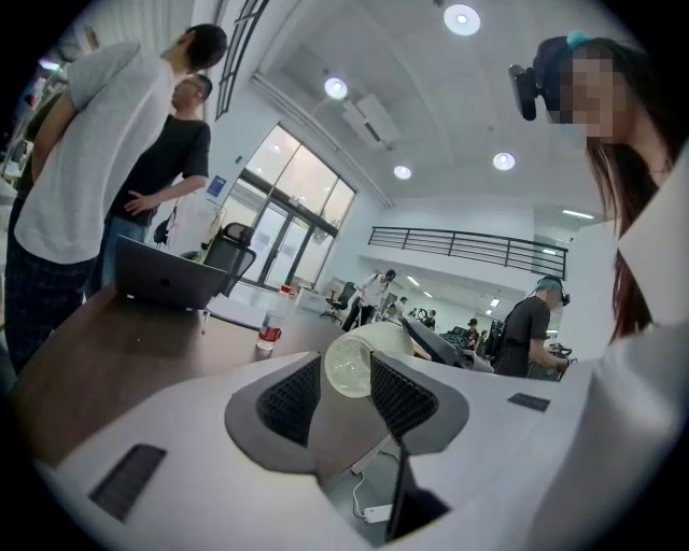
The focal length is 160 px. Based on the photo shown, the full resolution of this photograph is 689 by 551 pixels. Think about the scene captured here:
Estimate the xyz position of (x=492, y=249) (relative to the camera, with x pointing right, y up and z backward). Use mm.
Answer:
(3697, 622, -3321)

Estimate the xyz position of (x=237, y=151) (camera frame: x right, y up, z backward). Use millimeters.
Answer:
(-2463, 2755, -2736)

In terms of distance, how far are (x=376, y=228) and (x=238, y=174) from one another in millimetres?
4635

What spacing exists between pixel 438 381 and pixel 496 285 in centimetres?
470.9

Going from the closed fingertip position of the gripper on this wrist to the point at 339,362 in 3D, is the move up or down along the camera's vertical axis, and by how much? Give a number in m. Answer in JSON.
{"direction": "down", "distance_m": 0.034}

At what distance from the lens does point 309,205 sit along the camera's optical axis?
14.837ft

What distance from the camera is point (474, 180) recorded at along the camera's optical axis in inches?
138.57

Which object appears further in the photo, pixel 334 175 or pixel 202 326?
pixel 334 175

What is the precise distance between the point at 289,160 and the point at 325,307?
4238mm

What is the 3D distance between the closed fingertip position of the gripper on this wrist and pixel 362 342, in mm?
43

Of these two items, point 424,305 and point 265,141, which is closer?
point 265,141

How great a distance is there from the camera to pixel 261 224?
12.536 ft

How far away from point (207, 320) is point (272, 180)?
441.6cm

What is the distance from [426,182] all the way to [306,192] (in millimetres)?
3798

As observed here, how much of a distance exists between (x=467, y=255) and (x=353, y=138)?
4657mm

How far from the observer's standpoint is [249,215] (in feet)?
11.72

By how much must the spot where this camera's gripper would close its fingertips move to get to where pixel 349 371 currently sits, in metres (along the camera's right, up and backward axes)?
(-0.006, -0.044, -0.037)

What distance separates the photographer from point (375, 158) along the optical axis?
15.253 ft

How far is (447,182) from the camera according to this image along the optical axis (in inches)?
162.29

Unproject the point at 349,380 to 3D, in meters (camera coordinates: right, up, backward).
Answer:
(0.002, -0.104, -0.141)

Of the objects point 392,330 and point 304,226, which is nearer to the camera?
point 392,330

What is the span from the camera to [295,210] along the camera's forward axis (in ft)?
14.11

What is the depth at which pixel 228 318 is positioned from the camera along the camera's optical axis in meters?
0.54

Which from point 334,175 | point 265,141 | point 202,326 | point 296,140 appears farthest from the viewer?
point 334,175

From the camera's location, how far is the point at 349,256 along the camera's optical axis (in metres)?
5.57

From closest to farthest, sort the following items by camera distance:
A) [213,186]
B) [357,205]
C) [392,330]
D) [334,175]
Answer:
[392,330] → [213,186] → [334,175] → [357,205]

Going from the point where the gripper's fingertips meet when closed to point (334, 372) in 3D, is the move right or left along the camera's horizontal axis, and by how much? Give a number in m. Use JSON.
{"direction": "left", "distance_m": 0.020}
